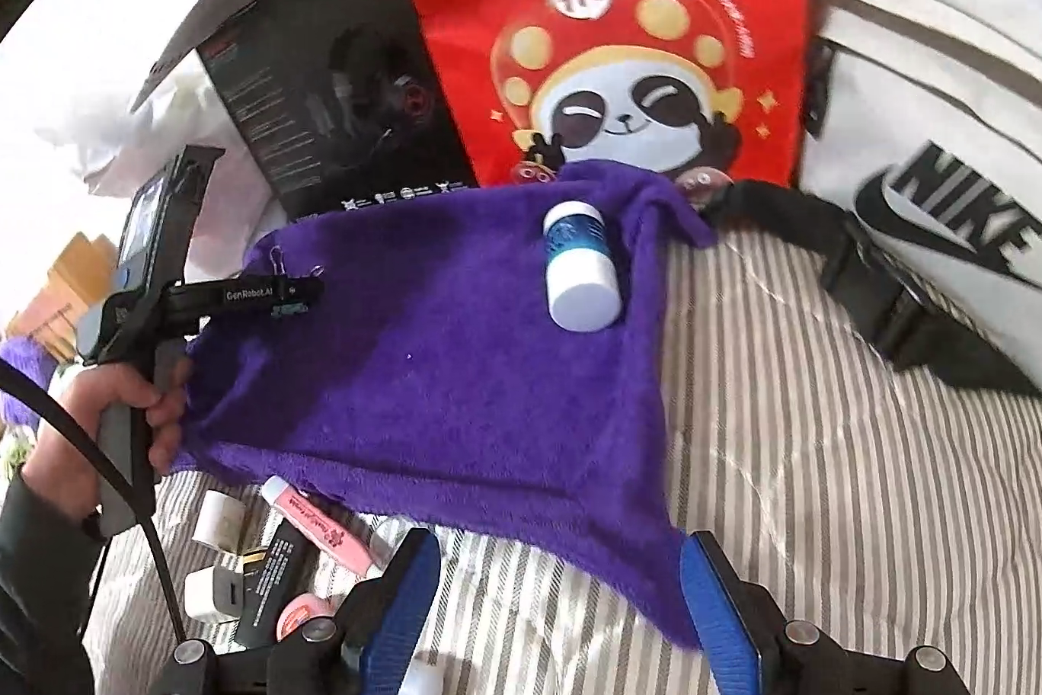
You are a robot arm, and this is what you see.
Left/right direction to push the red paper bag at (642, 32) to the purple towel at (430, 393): left.
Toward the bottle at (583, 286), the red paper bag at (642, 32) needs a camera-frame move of 1in left, 6in down and 1in forward.
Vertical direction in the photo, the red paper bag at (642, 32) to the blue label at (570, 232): down.
